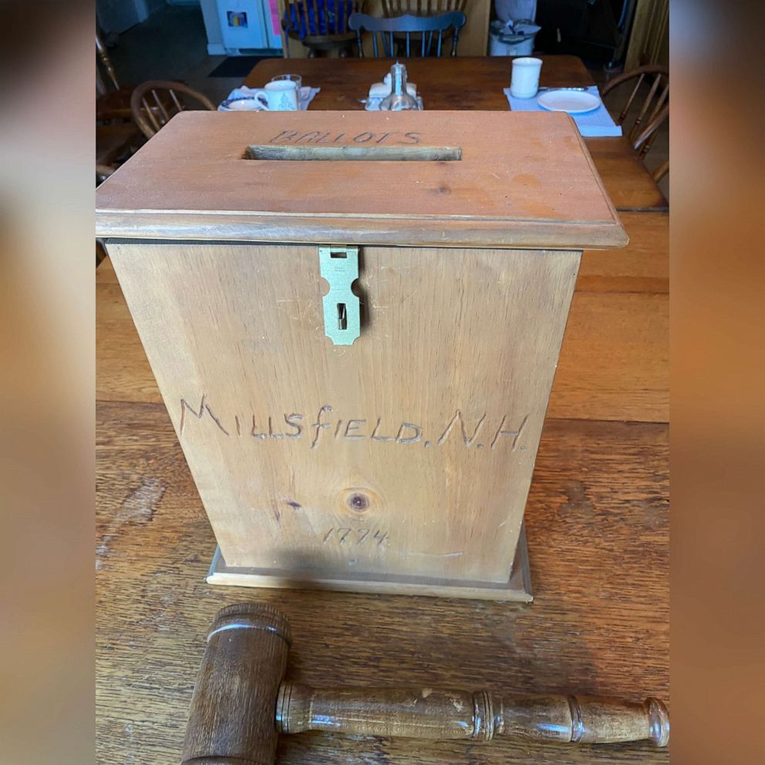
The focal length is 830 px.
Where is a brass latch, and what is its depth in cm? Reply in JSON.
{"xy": [340, 293], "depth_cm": 67.9}
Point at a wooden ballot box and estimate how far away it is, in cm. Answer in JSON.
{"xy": [358, 331], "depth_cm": 70.1}
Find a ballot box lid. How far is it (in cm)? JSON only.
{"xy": [365, 180], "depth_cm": 70.0}
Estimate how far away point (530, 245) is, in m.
0.647
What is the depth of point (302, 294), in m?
0.693
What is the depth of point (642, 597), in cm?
85.3
